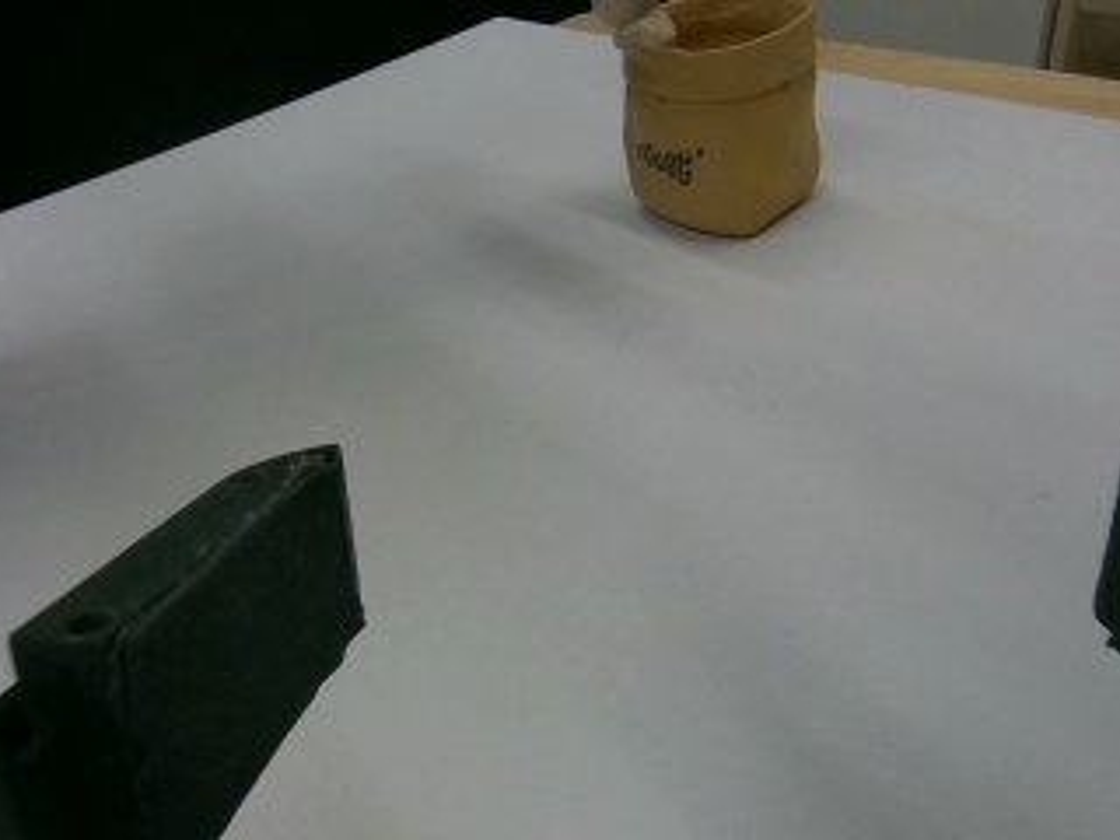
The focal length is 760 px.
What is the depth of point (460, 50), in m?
0.617
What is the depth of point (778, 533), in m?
0.202
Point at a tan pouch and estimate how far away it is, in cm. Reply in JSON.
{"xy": [722, 117], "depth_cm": 28.5}
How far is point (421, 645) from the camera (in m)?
0.195
